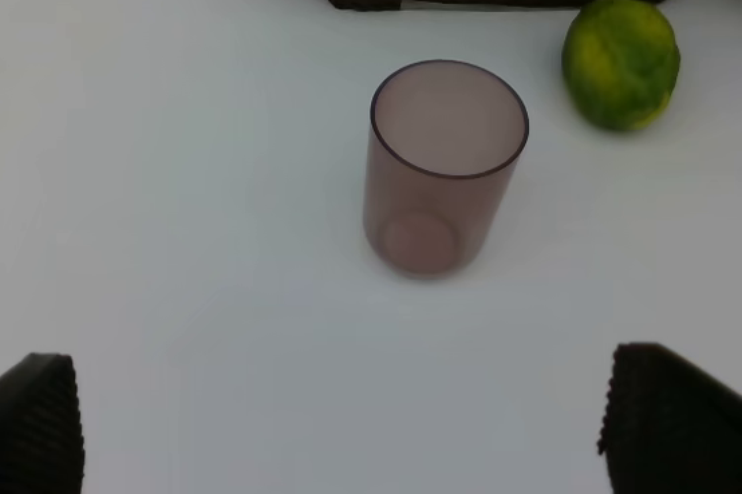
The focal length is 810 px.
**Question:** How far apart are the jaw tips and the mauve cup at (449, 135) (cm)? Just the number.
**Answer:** 25.6

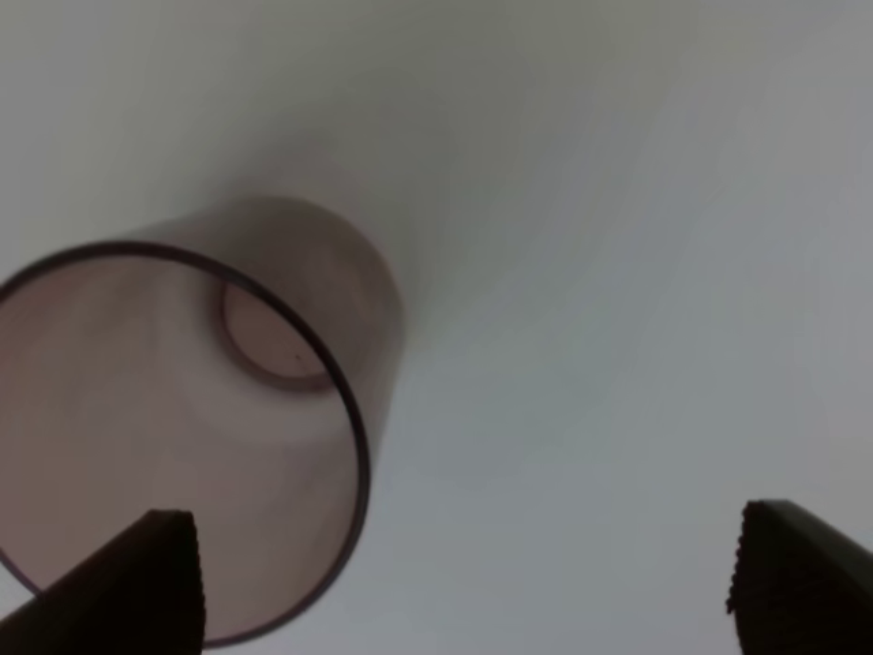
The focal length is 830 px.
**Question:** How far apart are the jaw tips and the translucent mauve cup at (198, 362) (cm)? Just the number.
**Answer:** 12.7

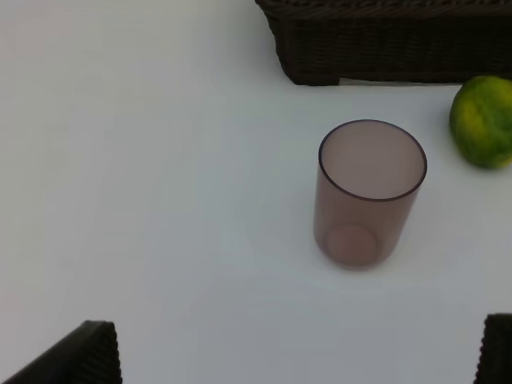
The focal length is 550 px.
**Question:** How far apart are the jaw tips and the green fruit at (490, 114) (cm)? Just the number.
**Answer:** 35.6

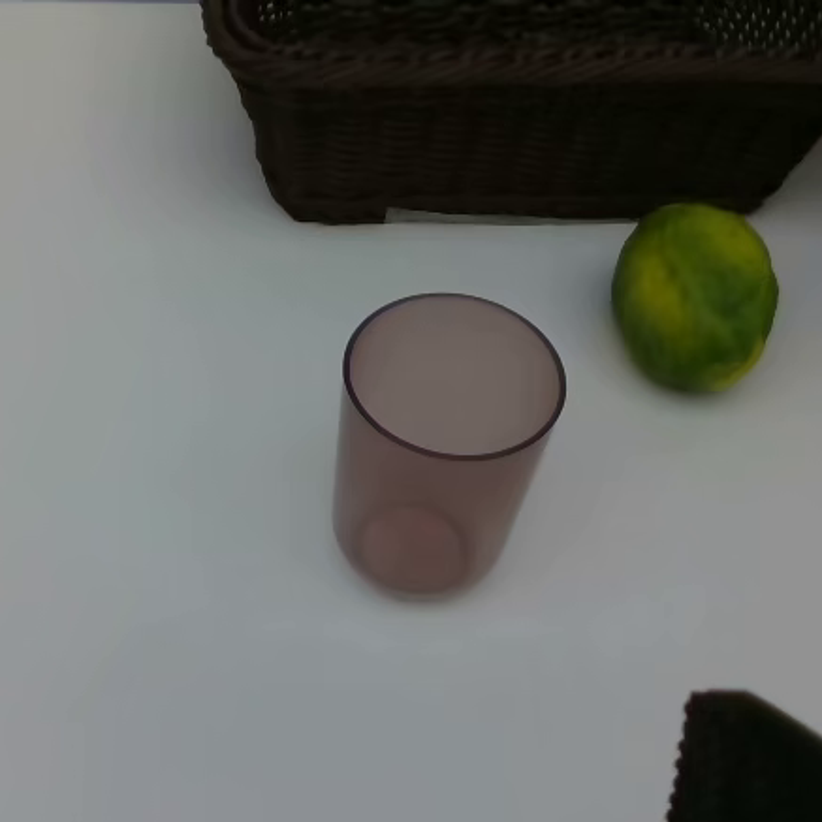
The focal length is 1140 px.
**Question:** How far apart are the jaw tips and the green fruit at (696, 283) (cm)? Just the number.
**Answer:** 35.6

